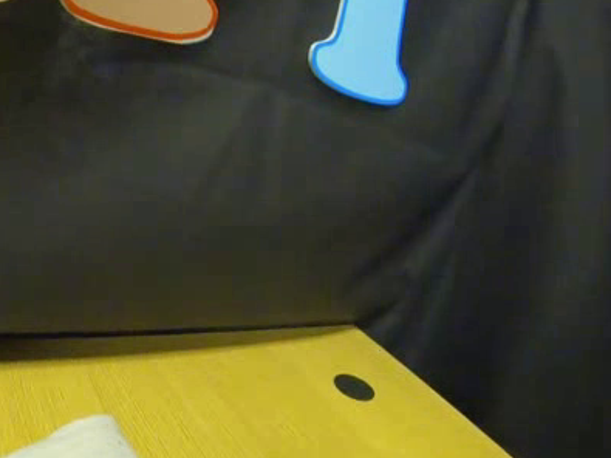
**Measure how far the surface at (305, 415) and the surface at (166, 194) are from each other. Roughly is fine. Tell me briefly.**
Approximately 249 mm.

**Measure how far the surface at (28, 358) and the surface at (334, 365) are from each other. Roughly is fine. Tell me briefly.**
Approximately 312 mm.

**Measure how far the surface at (161, 427) and the surface at (438, 290) are from each other. Roughly is fine. Tell me briefly.**
Approximately 419 mm.

**The surface at (28, 358) — depth? Roughly is fine. Tell me briefly.**
Maybe 356 mm.

**How far away from the viewer does the surface at (246, 372) sit? Roughly is fine. Answer in a sentence.**
It's roughly 449 mm from the lens.

